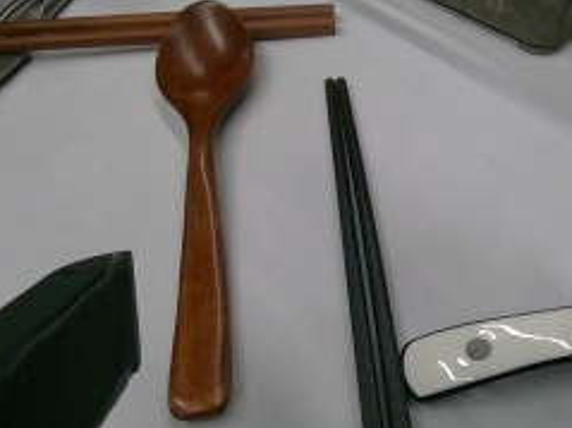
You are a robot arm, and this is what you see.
I need to know which of pixel 29,295 and pixel 350,96 is farther from the camera.
pixel 350,96
Looking at this photo, what's the depth of pixel 259,369 in mm? A rough figure will do. Digits only.
143
Which of pixel 403,182 and pixel 467,357 is at the front, depth-wise?
pixel 467,357
how far between pixel 331,335 and pixel 467,357
Use mm. A rough figure will do. Digits only.
38
Range to pixel 317,252 in mm? A rough figure will do. Digits only.
165
What's the z-distance of pixel 331,335 from the camera in mm? A rough figure will do. Digits only.
145
Say how far pixel 29,295 is from pixel 350,96. Use mm. A rough figure will do. Digits only.
164
What is the distance between pixel 317,252 and pixel 403,182, measured point to point in mm? A rough figure will do. Digits only.
41
